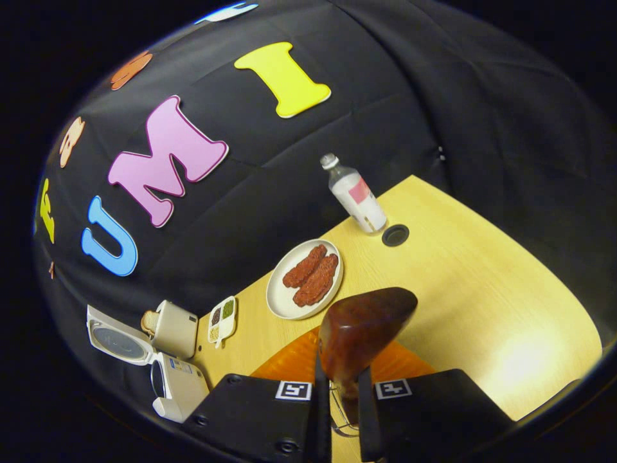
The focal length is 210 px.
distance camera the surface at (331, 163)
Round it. 36 cm
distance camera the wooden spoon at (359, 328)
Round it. 6 cm
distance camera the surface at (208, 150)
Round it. 50 cm
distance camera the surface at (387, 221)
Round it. 42 cm
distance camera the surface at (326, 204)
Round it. 65 cm
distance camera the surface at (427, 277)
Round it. 27 cm
